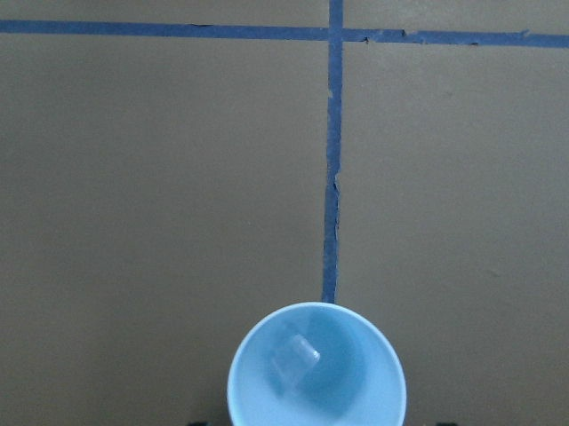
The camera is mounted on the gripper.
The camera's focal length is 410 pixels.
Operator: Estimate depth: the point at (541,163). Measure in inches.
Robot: About 10.9 inches.
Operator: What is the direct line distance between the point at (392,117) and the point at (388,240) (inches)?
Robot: Roughly 3.3 inches in a straight line.
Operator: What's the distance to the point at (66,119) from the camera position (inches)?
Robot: Depth: 11.1 inches.
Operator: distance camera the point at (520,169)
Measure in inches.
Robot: Somewhere near 10.9 inches.
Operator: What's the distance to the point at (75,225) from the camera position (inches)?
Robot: The camera is 10.8 inches from the point at (75,225).
